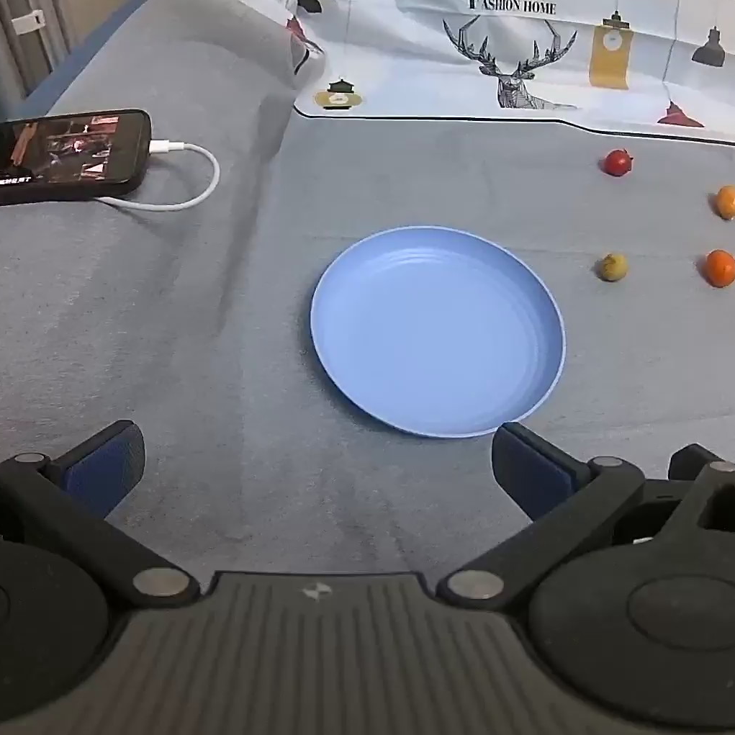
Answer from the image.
Question: On which side should I place a label so it stays clear of the phone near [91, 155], left or right? Answer in JSON.
Answer: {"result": "right"}

Question: To push the phone off the nearer of the photo's left and right edges, which side of it do I poke, right or left? Answer in JSON.
Answer: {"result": "right"}

Question: With equal real widths, which would appear wider in the image: the phone or the small yellow fruit near [615, 265]? Answer in JSON.
Answer: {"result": "the phone"}

Question: Suppose someone insists the phone is not farther from the camera than the small yellow fruit near [615, 265]. Are they right or wrong? Answer in JSON.
Answer: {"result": "right"}

Question: Which side of the red tomato near [618, 161] would you tap to send it away from the middle of the picture, right or left? Answer in JSON.
Answer: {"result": "left"}

